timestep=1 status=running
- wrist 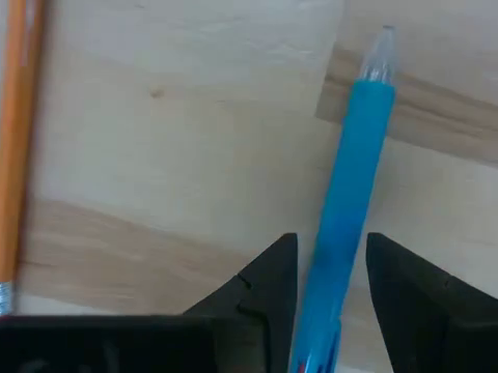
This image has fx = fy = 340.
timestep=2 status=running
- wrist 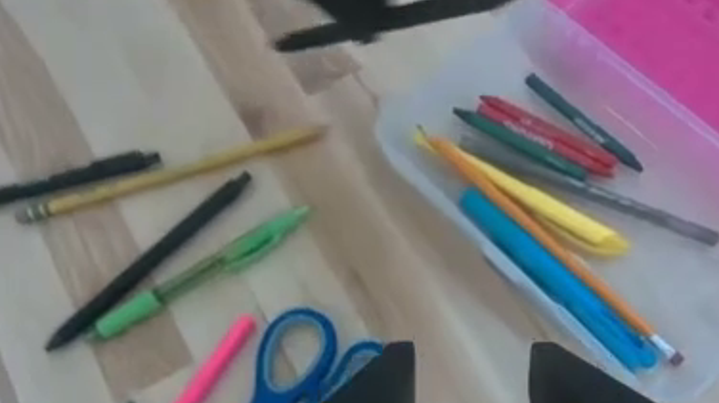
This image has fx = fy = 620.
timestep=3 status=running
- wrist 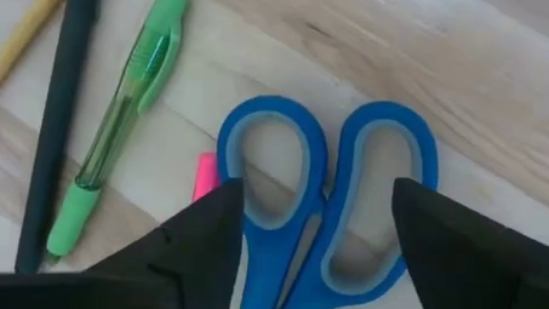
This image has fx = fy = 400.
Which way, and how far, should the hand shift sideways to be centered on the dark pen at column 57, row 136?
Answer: Around 10.4 centimetres left.
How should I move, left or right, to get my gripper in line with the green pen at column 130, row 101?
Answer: That's left.
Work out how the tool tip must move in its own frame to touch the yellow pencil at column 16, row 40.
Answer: The move is 12.4 centimetres left, 3.1 centimetres up and 7.2 centimetres forward.
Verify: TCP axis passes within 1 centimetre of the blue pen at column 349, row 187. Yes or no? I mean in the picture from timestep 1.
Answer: No.
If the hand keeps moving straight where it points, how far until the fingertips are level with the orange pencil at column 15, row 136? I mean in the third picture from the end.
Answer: 1.0 centimetres along the approach axis.
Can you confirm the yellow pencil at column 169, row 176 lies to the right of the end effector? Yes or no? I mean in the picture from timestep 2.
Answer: No.
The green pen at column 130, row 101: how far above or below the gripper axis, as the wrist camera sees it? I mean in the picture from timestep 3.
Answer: Target offset 1.1 centimetres up.
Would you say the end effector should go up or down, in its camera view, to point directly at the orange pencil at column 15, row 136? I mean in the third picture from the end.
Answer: The answer is up.
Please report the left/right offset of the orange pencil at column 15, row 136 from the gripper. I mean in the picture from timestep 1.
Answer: Probably 10.2 centimetres left.
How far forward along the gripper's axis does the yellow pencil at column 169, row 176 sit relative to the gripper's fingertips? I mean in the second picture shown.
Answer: That'd be 26.6 centimetres.
